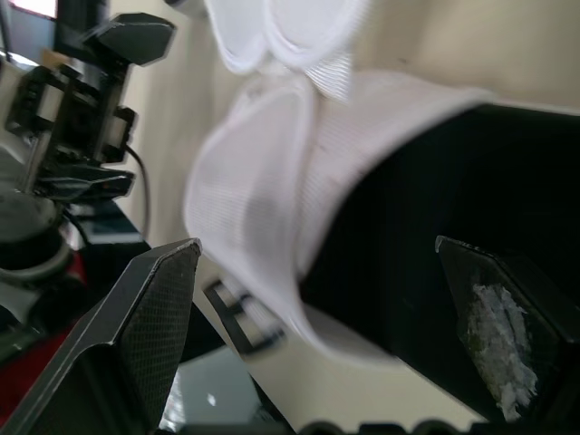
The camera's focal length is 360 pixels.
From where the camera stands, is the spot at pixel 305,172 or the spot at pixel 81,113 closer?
The spot at pixel 305,172

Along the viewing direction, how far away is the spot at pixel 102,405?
6.1 cm

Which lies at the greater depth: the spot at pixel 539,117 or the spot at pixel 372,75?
The spot at pixel 372,75

